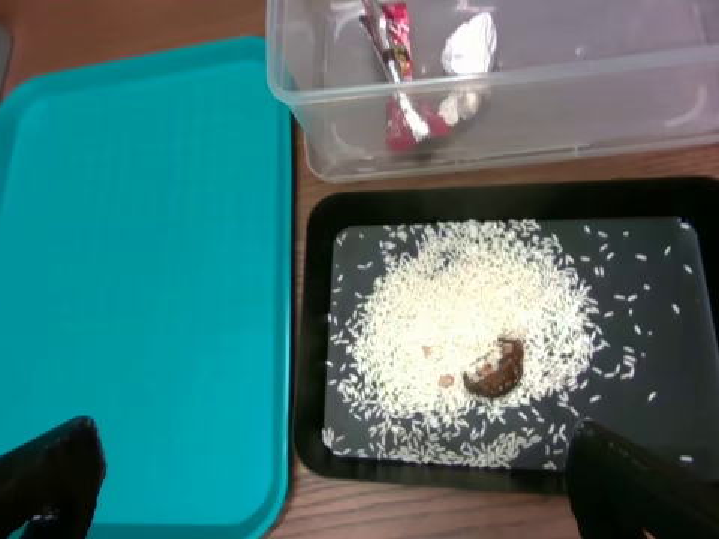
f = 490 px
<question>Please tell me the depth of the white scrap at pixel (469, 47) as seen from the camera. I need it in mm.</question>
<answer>360 millimeters.</answer>
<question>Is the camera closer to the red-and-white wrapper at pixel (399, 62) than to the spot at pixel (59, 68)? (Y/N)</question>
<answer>Y.</answer>
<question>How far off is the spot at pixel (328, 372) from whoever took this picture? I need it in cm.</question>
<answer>34.3 centimeters.</answer>
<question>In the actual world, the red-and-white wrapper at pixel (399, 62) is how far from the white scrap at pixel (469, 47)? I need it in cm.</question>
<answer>6.1 centimeters.</answer>
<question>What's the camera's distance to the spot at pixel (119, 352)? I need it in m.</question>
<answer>0.373 meters.</answer>
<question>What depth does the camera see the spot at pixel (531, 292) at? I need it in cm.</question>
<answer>33.7 centimeters.</answer>
